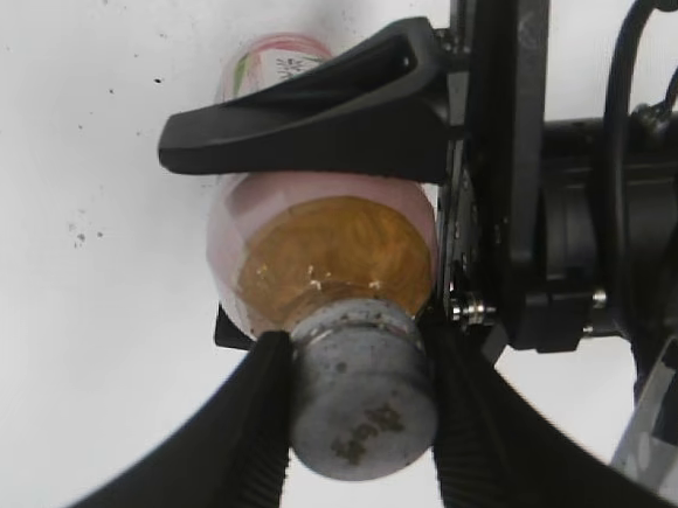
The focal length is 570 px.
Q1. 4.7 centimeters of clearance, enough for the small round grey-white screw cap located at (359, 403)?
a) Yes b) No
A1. a) Yes

